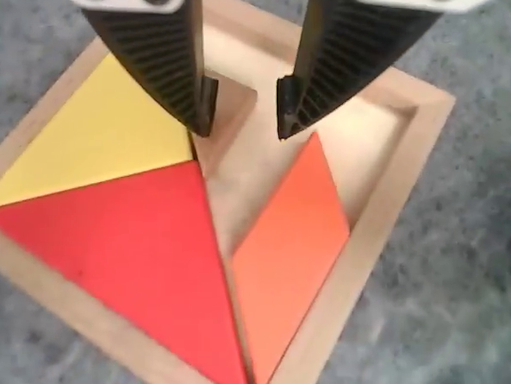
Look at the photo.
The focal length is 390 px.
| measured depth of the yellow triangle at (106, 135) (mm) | 125 |
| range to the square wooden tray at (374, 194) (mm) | 120 |
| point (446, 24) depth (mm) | 148 |
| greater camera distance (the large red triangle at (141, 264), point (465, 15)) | point (465, 15) |
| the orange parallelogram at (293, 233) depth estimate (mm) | 114 |
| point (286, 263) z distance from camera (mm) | 111 |
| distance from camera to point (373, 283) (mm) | 118 |
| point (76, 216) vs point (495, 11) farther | point (495, 11) |
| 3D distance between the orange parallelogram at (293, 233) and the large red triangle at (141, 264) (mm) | 45 |
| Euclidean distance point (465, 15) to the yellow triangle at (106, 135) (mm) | 140 |
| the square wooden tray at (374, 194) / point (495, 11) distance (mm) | 95 |
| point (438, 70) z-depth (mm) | 142 |
